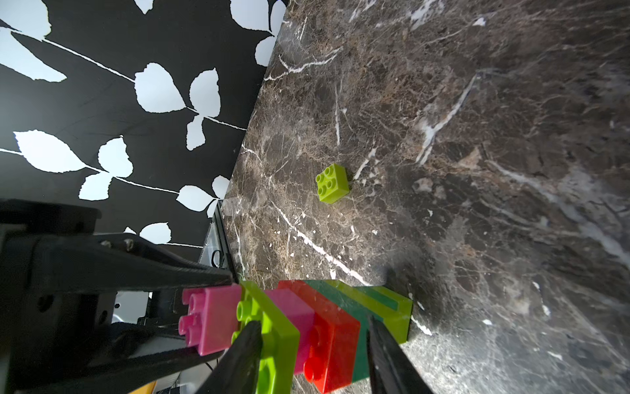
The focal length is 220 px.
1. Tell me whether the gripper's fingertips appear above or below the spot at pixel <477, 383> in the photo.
above
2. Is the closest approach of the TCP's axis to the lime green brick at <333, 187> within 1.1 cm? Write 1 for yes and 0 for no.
0
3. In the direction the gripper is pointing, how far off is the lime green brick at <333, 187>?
16.3 cm
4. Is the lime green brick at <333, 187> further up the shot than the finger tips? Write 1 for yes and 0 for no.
1
